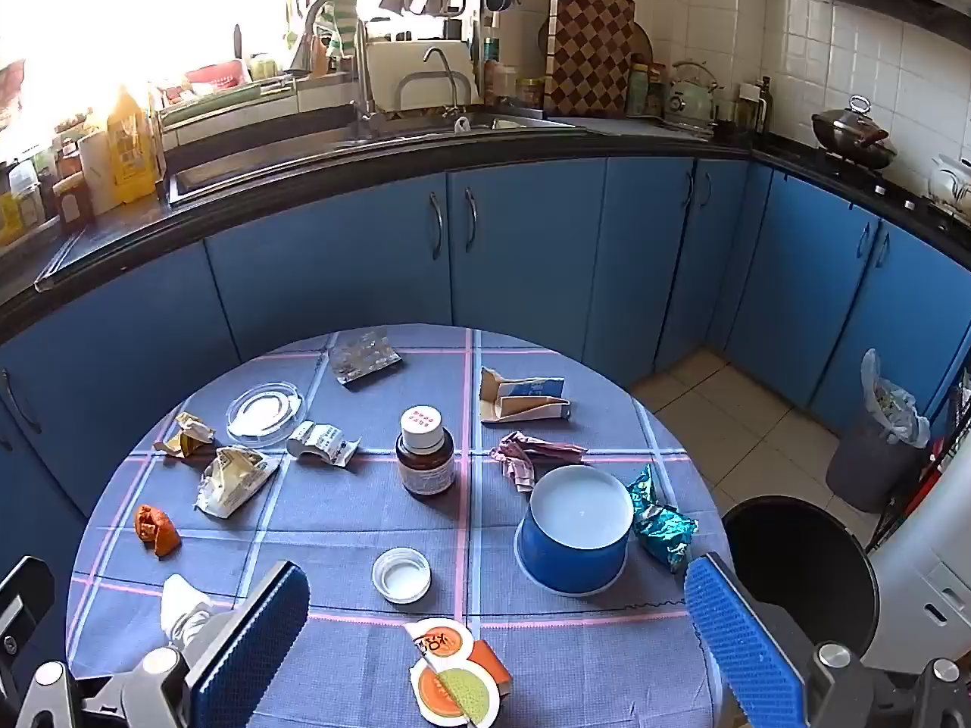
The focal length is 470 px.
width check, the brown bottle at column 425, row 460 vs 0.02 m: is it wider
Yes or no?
yes

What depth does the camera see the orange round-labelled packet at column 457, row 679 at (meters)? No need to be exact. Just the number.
0.23

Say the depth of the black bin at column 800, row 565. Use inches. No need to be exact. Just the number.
19

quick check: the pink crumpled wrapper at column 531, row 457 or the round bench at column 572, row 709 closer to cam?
round bench

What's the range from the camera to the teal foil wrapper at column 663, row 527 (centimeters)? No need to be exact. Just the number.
32

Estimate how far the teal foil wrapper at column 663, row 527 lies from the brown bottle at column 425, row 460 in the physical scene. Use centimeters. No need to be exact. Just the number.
18

